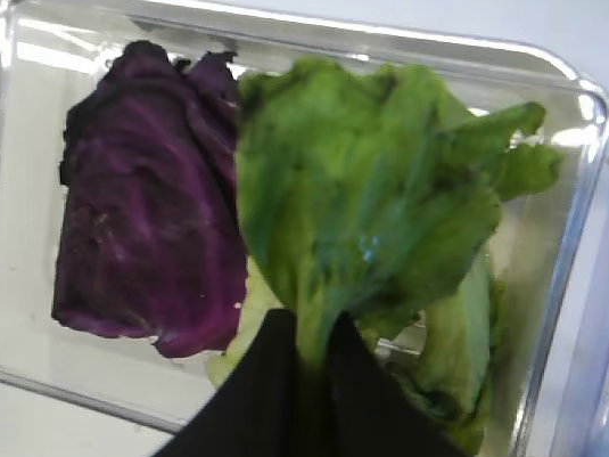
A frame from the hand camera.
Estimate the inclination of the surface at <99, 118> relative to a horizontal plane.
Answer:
Around 27 degrees.
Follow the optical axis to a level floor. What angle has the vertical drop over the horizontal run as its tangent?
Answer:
Around 75 degrees.
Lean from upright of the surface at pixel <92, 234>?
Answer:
Around 59 degrees.
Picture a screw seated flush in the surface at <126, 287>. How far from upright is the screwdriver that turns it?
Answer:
Around 32 degrees.
